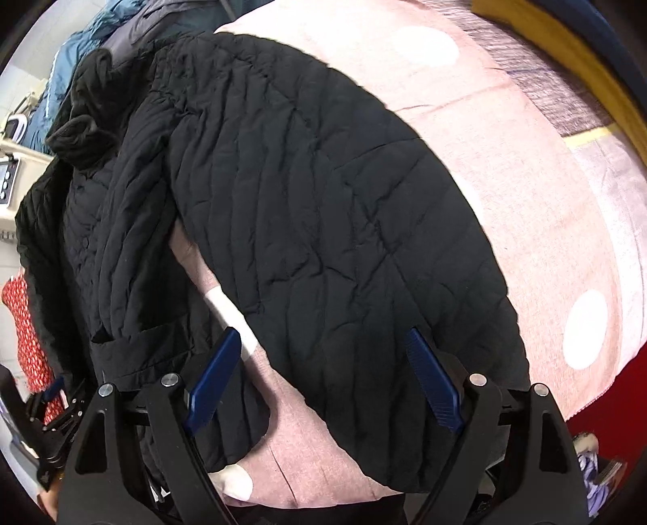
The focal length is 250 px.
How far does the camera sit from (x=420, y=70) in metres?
0.164

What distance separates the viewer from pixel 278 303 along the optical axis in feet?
0.550

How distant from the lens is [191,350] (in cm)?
16.9

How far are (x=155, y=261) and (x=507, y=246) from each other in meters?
0.266

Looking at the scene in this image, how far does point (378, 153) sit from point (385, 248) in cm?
6.5

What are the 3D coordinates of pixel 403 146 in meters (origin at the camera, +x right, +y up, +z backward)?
(0.055, 0.079, -0.151)

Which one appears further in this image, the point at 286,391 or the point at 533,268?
the point at 286,391

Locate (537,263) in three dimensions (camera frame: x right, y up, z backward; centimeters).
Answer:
(14.9, -0.1, -12.6)

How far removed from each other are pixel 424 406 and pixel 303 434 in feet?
0.340

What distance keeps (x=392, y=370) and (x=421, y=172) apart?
0.130 m

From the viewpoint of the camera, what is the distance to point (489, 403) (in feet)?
0.186

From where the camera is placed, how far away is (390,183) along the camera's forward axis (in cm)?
15.1

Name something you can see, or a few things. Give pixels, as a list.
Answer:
- red patterned cloth (24, 335)
- blue garment (61, 61)

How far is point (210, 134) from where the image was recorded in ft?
0.600

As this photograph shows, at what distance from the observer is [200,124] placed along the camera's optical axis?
0.611 ft

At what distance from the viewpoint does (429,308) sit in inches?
5.50
